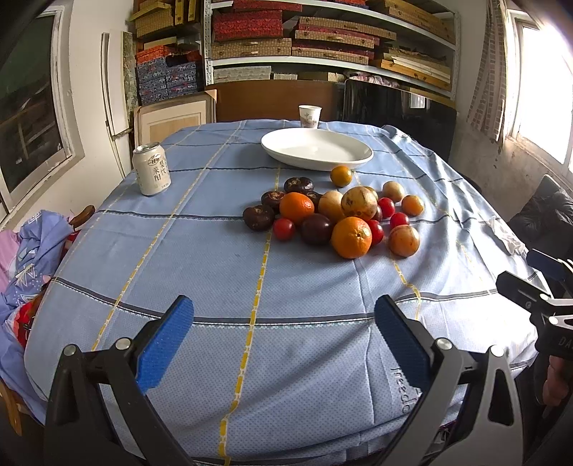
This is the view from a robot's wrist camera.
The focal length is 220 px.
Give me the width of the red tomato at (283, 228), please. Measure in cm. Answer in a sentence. A grasp on the red tomato at (283, 228) requires a jaw opening of about 2.7 cm.
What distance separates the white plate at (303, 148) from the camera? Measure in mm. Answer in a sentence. The camera is separated from the white plate at (303, 148) by 515 mm.
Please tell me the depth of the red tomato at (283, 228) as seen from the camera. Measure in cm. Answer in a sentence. Along the camera's viewing axis, the red tomato at (283, 228) is 26.5 cm out.
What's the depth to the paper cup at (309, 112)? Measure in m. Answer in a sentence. The estimated depth of the paper cup at (309, 112) from the camera is 0.604 m.
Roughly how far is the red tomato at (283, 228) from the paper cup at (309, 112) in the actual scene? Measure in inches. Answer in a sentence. The 3D distance between the red tomato at (283, 228) and the paper cup at (309, 112) comes to 20.2 in.
